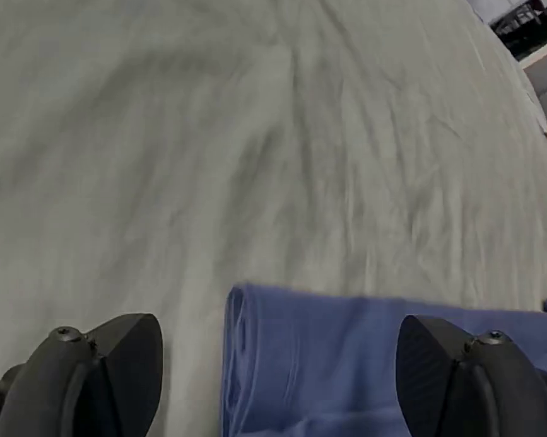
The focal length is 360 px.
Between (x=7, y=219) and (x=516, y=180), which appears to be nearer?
(x=7, y=219)

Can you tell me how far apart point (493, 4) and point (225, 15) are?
3211 millimetres

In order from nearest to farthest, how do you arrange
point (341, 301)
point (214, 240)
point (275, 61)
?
point (214, 240), point (341, 301), point (275, 61)

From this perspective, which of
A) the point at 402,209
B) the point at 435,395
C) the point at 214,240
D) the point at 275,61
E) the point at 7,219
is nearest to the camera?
the point at 435,395

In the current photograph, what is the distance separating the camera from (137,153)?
0.499 ft

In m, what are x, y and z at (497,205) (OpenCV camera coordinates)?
(0.289, -0.008, 0.409)

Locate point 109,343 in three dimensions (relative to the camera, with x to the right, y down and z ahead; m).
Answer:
(-0.043, 0.034, 0.087)

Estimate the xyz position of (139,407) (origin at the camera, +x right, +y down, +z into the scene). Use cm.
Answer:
(-3.9, 5.8, 9.5)

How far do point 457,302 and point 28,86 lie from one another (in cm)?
33.1

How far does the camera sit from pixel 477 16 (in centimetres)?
92.8

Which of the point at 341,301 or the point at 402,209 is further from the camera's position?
the point at 402,209

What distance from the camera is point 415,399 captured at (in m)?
0.098

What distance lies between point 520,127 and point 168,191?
81.7 centimetres

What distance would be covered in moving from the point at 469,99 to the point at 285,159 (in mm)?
431

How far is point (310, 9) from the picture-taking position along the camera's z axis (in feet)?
0.919

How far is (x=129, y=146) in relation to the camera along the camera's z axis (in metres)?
0.150

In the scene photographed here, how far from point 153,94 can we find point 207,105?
0.031m

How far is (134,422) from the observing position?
0.090m

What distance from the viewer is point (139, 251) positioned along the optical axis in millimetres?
140

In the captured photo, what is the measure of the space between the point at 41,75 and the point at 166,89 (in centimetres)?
6.4

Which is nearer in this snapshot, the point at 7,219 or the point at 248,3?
the point at 7,219

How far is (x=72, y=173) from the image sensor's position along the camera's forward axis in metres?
0.132

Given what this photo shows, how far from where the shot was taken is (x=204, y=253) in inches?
6.23
